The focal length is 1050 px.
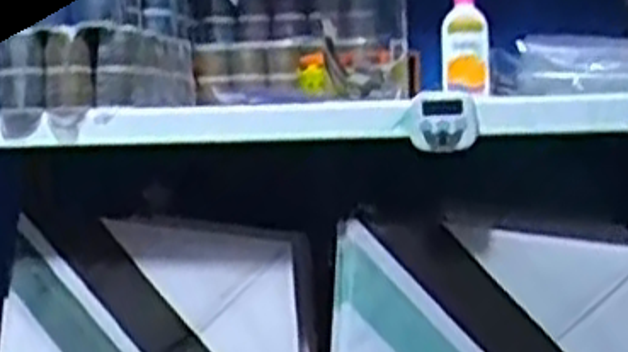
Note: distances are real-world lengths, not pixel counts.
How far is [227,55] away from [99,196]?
0.256m

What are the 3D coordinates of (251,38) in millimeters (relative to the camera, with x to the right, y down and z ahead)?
(-82, -180, 1377)

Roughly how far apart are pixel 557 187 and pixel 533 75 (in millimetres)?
139

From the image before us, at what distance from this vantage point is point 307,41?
4.258ft

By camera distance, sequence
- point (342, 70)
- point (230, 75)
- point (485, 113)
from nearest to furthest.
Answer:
point (485, 113), point (342, 70), point (230, 75)

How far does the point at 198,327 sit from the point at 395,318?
0.716 ft

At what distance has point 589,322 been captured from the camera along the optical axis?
1.093 meters

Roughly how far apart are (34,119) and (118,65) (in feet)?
0.340

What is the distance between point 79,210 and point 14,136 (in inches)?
5.19

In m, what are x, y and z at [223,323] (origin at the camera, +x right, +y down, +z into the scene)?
(-0.099, 0.162, 1.147)

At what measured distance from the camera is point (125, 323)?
1.169m

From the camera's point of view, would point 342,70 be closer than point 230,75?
Yes

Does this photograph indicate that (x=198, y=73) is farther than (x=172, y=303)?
Yes

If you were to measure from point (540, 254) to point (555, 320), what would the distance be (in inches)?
3.17

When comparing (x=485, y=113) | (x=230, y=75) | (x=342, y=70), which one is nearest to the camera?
(x=485, y=113)

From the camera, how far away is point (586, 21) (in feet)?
4.186

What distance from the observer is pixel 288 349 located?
1143 millimetres

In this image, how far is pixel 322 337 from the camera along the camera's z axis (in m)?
1.233

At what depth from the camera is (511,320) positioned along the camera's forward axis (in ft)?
3.508

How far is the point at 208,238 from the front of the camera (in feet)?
3.807

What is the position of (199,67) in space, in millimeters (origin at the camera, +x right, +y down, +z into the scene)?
(-142, -136, 1312)

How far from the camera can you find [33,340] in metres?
1.185

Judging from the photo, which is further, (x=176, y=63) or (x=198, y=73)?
(x=198, y=73)
